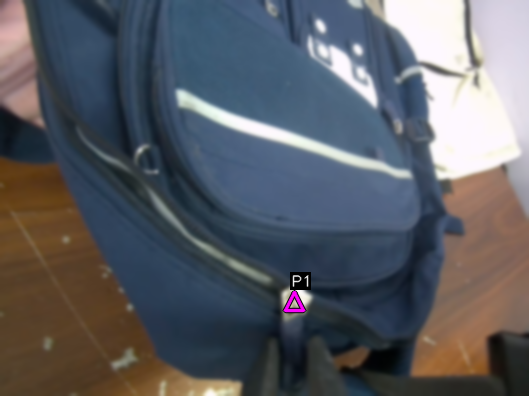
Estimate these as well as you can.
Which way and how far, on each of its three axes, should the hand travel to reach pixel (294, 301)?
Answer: right by 0.2 cm, up by 1.6 cm, back by 0.1 cm
